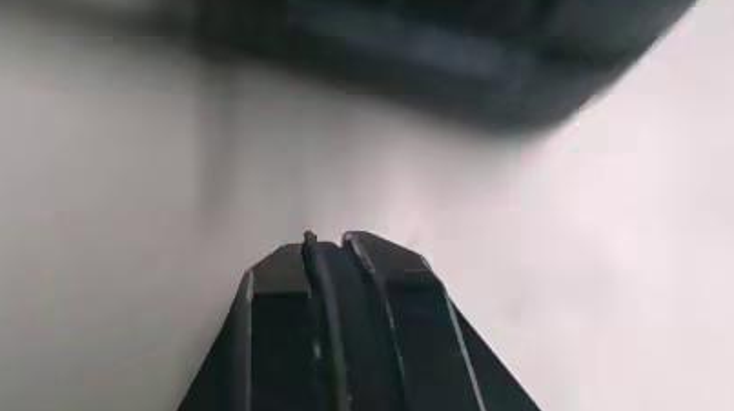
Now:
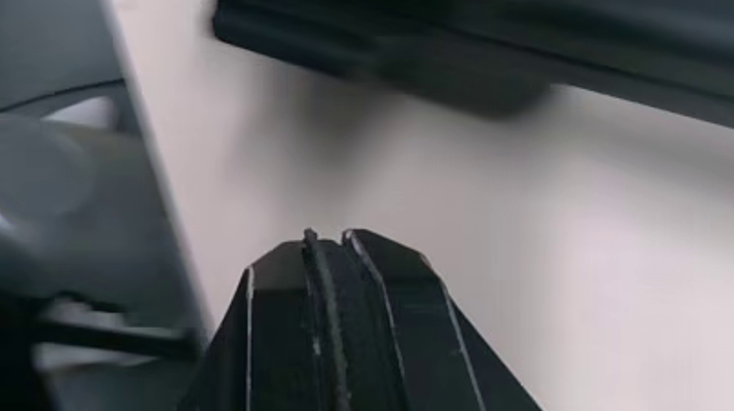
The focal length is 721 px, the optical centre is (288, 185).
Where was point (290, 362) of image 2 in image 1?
on the gripper
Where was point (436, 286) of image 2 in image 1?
on the gripper
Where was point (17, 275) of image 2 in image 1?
out of view
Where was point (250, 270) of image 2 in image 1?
on the gripper
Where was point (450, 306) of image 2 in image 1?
on the gripper
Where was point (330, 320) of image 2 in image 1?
on the gripper
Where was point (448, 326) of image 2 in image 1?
on the gripper
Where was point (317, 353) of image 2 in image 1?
on the gripper
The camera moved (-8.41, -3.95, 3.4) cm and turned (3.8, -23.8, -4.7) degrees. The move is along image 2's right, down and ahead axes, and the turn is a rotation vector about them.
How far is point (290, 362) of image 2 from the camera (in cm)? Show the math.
In image 1: it moves with the camera, so can't triangulate
Depth by eye ≈ 6.6 cm
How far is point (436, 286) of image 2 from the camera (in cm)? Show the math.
In image 1: it moves with the camera, so can't triangulate
Depth by eye ≈ 7.5 cm
